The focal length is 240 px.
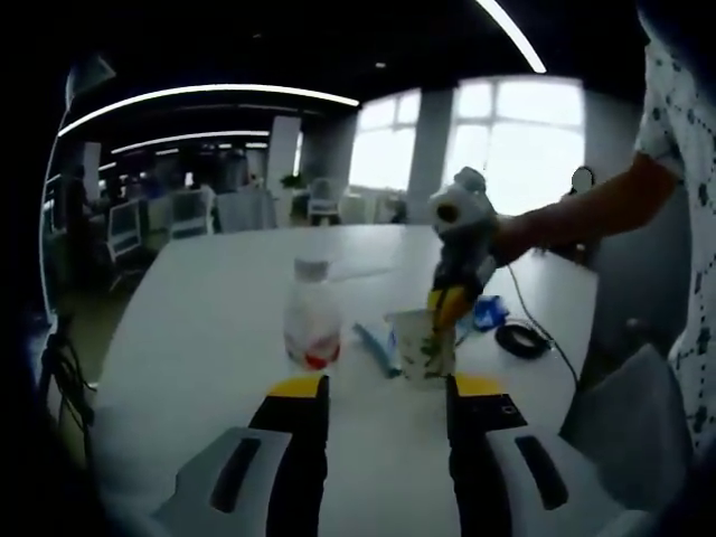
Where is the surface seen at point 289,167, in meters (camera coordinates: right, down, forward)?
(-2.165, -2.576, 4.915)

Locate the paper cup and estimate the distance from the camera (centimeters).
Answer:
(423, 341), 21.8 centimeters

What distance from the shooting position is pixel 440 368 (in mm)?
213

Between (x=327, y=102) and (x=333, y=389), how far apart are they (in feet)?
18.520

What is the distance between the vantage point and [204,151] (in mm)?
2137

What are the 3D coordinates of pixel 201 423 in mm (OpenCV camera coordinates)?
(-206, 170, 174)

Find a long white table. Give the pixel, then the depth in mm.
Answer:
(224, 336), 325 mm

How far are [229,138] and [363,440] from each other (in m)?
6.360

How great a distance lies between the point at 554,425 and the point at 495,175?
105.27 inches

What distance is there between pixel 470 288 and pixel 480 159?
2768mm

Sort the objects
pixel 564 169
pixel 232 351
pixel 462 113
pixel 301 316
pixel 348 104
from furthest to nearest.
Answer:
1. pixel 348 104
2. pixel 462 113
3. pixel 564 169
4. pixel 232 351
5. pixel 301 316

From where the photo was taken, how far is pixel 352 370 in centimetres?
31.6

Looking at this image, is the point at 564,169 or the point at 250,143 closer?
the point at 564,169

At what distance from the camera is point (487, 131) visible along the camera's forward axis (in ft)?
7.244

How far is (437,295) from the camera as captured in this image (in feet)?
0.811

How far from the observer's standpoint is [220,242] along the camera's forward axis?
30.34 inches

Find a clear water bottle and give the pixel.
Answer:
(311,324)

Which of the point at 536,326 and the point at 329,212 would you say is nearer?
the point at 536,326

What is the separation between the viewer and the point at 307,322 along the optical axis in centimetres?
20.9

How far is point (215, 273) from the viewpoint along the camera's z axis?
522 mm
